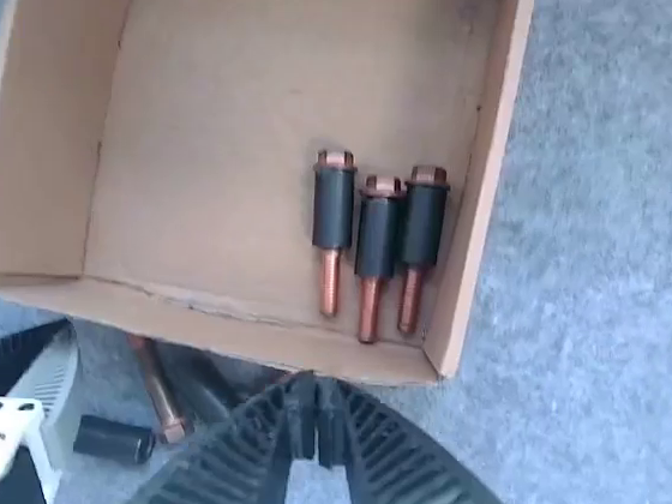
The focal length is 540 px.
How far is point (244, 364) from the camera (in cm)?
25.9
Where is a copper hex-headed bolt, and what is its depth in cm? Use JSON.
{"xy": [334, 180], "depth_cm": 23.4}
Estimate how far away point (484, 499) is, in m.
0.09
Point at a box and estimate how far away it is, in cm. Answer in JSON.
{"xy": [162, 125], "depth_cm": 25.9}
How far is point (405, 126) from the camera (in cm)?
25.0
